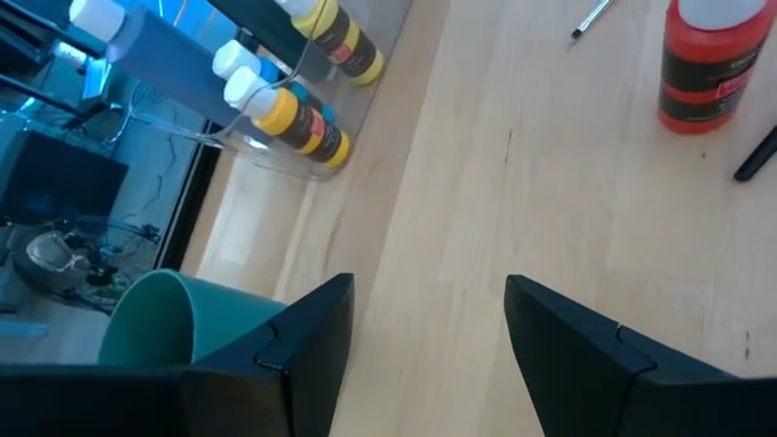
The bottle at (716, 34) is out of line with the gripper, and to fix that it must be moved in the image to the left.
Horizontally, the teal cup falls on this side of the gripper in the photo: left
